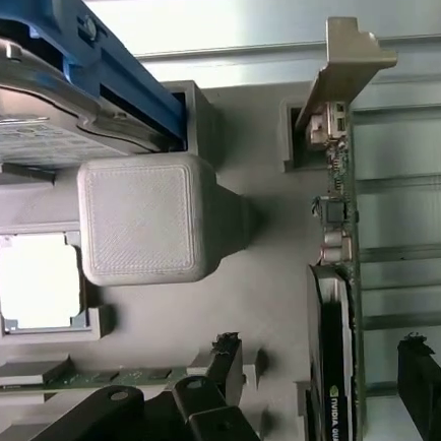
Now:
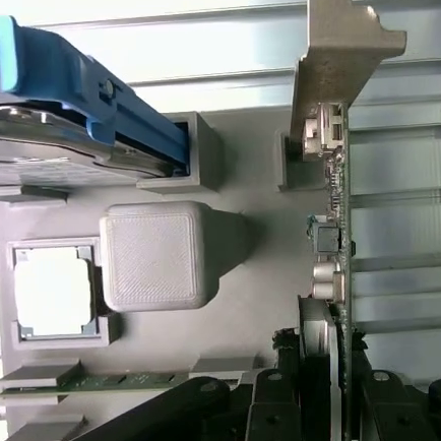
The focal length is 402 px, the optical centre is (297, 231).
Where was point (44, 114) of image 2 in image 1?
[8, 44]
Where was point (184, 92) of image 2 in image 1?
[182, 69]
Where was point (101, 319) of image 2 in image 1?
[91, 310]
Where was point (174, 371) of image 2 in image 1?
[171, 367]
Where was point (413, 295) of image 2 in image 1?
[426, 287]
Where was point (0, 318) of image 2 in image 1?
out of view
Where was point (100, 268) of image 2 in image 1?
hidden
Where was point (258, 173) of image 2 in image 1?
[261, 154]
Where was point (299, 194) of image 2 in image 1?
[304, 174]
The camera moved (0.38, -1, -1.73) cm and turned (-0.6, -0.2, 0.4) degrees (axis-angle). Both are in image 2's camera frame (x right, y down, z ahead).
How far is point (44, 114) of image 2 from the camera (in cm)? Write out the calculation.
In image 1: (8, 44)
Lens distortion: too large to triangulate
Estimated depth ≈ 10.0 cm
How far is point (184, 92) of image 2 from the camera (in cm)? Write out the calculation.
In image 1: (182, 69)
Lens distortion: small
Without the rotation = (182, 69) rotated by (0.6, 0.2, -0.4) degrees = (182, 65)
Parallax in y = 65 - 92 = -27 px
Pixels from centre = 65 - 231 = -166 px
Depth = (focal length × move down - pixels from centre × move ahead) / parallax = (402 × (-1) - (-166) × (-1.73)) / (-27) = (-402 - 287.18) / (-27) = -689.18 / (-27) = 25.5 cm
